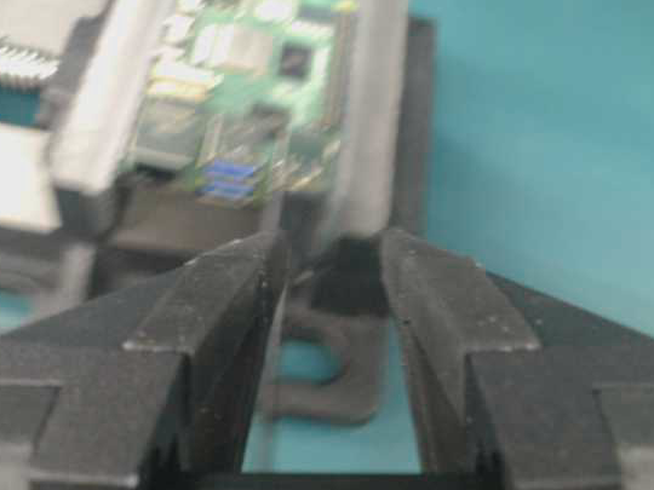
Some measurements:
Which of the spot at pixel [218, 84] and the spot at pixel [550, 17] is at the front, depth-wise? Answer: The spot at pixel [218, 84], by the look of it.
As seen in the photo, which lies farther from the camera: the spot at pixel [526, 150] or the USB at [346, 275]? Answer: It would be the spot at pixel [526, 150].
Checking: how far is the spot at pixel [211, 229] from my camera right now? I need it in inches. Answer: 9.5 in.
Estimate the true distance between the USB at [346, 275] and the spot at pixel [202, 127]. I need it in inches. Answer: That's roughly 2.3 in.
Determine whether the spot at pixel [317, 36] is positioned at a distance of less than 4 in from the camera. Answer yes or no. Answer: no
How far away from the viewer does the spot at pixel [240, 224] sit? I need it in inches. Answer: Around 9.6 in.
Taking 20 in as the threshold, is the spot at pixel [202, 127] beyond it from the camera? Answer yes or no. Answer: no
